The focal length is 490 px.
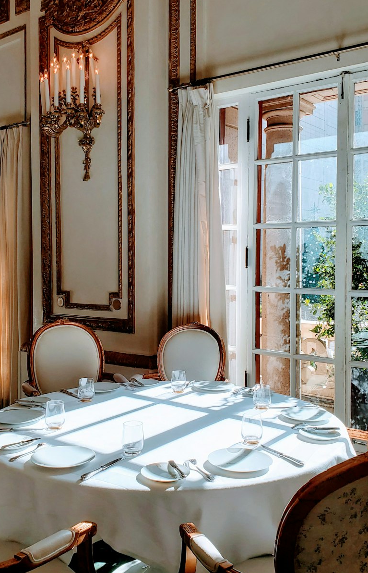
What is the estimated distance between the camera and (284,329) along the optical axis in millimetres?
2695

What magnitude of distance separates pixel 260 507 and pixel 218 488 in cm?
13

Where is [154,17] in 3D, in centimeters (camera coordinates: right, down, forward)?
(-17, -158, 289)

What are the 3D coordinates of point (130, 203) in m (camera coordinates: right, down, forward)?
(-0.32, -0.50, 2.99)

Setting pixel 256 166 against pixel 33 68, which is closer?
pixel 256 166

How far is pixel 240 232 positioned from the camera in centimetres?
286

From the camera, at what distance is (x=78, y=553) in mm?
1205

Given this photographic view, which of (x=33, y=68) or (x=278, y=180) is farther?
(x=33, y=68)

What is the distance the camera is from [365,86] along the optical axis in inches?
94.4

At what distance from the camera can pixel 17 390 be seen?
3.75 m

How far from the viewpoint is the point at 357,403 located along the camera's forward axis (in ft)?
8.07

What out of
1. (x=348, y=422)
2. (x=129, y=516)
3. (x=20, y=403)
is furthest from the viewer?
(x=348, y=422)

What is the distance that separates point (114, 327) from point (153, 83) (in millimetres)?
1485

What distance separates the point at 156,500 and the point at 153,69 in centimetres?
246

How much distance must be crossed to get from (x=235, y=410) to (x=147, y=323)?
1.24 m

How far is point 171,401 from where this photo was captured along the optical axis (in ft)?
6.35

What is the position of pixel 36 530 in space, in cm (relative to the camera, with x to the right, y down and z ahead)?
(-40, 65, 134)

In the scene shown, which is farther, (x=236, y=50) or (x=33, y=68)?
(x=33, y=68)

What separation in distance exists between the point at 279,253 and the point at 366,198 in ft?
1.78

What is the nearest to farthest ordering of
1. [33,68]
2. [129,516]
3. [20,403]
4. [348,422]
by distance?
[129,516] < [20,403] < [348,422] < [33,68]

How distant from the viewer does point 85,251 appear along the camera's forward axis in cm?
324

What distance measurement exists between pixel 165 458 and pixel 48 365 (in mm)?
1247

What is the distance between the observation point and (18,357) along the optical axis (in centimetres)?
373
